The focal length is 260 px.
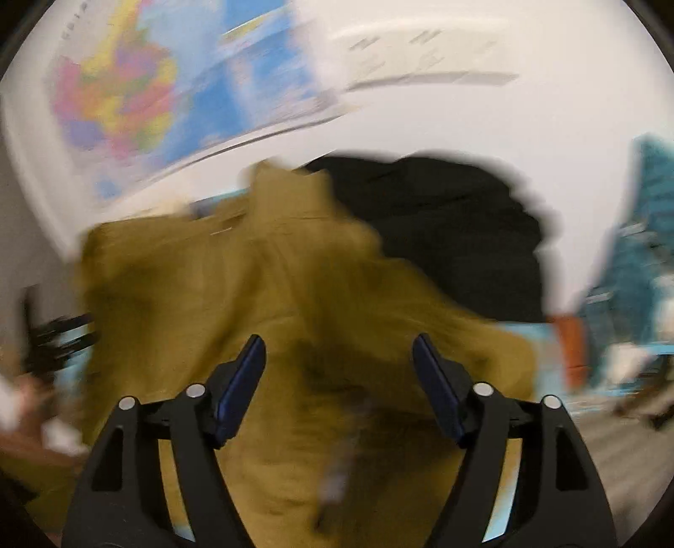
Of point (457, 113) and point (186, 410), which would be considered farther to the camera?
point (457, 113)

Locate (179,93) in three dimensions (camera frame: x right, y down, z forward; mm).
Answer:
(-310, -349, 346)

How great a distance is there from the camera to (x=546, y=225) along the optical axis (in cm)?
25.0

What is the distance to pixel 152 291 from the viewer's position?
0.33 meters

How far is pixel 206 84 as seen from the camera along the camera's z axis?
333mm

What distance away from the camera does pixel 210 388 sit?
75 mm

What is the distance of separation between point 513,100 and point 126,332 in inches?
26.94

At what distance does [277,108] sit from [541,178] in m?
0.47

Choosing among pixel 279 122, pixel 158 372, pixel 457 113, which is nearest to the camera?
pixel 158 372

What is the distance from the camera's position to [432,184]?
30.1 centimetres

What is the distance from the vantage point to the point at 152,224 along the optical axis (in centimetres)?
41.0

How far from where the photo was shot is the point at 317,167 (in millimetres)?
410

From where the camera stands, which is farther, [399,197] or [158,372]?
[399,197]

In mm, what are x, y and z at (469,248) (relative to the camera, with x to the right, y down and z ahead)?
(132, -25, 239)

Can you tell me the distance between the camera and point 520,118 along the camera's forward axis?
278 millimetres

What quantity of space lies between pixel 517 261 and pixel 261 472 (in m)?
0.30

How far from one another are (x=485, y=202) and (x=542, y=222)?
0.08 metres
